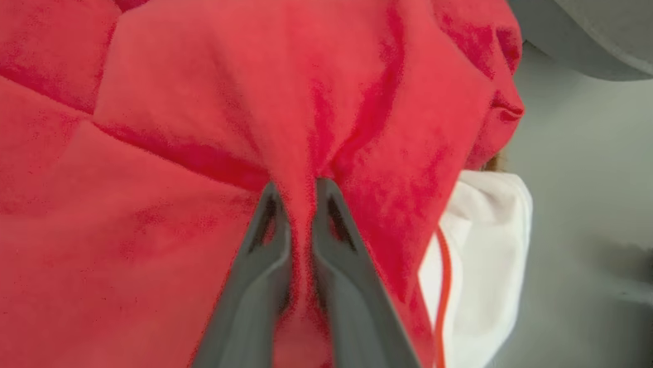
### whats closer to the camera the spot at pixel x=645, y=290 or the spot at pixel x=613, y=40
the spot at pixel x=613, y=40

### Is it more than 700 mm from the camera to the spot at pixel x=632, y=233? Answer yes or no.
no

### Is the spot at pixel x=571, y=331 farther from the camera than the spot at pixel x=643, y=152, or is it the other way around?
the spot at pixel x=643, y=152

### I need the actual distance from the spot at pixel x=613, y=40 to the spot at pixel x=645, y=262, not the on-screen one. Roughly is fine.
~251 mm

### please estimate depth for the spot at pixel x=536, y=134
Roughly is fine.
~437 mm

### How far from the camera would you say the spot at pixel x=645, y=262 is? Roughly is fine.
~438 mm

